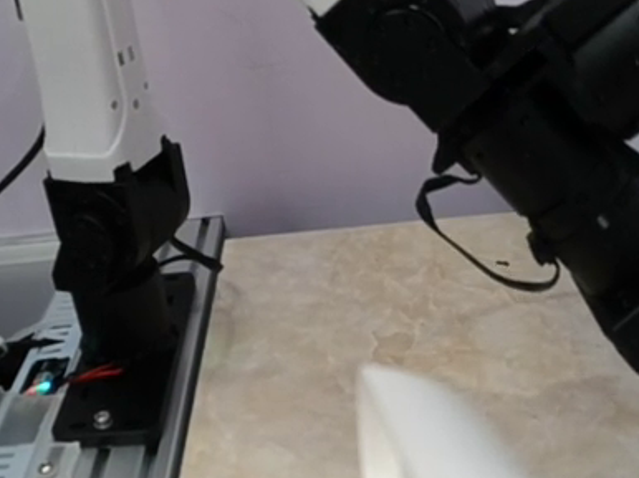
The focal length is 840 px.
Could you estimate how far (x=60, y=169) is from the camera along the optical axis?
48.0 cm

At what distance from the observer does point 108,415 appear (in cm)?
50.0

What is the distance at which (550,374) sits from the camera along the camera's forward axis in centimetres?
51.6

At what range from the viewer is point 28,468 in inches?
18.74

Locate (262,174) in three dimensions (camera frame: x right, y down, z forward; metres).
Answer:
(-0.051, -0.058, 0.761)

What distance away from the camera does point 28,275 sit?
0.707 meters

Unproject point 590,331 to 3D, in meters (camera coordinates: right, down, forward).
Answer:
(0.182, 0.061, 0.554)

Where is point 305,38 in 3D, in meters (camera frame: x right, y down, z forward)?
(-0.011, -0.169, 0.706)

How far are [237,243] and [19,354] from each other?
214 millimetres

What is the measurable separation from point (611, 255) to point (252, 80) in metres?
0.411

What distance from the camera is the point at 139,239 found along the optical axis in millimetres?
498

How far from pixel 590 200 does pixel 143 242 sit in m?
0.261

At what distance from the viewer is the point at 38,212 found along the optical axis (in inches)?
30.17

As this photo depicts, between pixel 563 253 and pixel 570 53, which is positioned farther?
pixel 563 253

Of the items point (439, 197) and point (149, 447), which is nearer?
point (149, 447)

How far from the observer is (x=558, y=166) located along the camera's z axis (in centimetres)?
38.1

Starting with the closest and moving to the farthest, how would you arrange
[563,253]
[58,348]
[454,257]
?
[563,253], [58,348], [454,257]

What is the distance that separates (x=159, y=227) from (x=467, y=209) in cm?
34.4

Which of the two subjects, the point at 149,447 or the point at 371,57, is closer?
the point at 371,57

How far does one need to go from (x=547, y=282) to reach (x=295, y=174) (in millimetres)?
265

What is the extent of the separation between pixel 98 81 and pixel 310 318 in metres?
0.238

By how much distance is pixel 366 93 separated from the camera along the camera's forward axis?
73.0cm

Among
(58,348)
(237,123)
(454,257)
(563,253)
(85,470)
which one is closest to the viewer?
(563,253)
